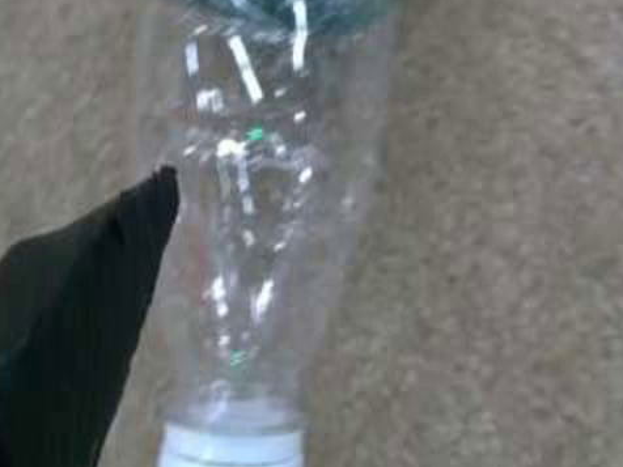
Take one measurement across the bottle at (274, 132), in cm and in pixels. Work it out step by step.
Real size ≈ 5.5 cm
Opposite edges: (138, 125), (381, 139)
Size in pixels = √((381 - 138)² + (139 - 125)²) = 243 px
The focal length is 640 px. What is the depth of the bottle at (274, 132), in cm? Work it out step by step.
Distance = focal length × real size / size in pixels = 640 × 5.5 / 243 = 14.5 cm
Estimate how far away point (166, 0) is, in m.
0.14
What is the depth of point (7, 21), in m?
0.20
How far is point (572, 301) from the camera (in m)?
0.17
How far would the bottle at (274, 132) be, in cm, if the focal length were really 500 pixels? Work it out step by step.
Distance = focal length × real size / size in pixels = 500 × 5.5 / 243 = 11.3 cm
